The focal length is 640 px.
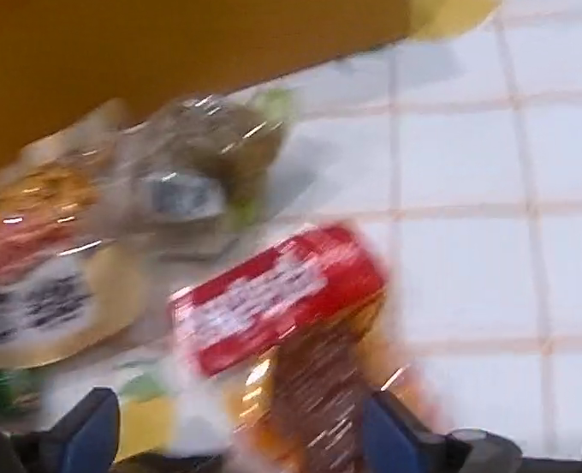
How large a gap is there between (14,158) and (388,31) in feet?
0.55

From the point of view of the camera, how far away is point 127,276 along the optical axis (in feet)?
0.65

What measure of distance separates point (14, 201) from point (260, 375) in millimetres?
119

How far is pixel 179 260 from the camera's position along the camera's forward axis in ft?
0.70

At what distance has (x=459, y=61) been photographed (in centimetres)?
25.0

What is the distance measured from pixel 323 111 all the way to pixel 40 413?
0.15 metres

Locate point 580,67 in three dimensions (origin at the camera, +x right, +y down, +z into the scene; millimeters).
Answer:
(118, -68, 235)

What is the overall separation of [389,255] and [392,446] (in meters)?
0.10

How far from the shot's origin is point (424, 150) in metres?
0.23

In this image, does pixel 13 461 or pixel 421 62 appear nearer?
pixel 13 461

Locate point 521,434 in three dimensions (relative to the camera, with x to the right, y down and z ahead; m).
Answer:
(0.067, 0.056, 0.170)

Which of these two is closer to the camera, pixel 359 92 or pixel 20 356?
pixel 20 356

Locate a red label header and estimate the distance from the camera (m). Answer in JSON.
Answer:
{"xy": [282, 296], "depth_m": 0.184}

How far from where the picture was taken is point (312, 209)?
0.23m

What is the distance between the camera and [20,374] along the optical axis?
7.71 inches

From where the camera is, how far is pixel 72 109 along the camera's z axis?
9.66 inches

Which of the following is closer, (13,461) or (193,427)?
(13,461)

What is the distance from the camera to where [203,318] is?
188 millimetres
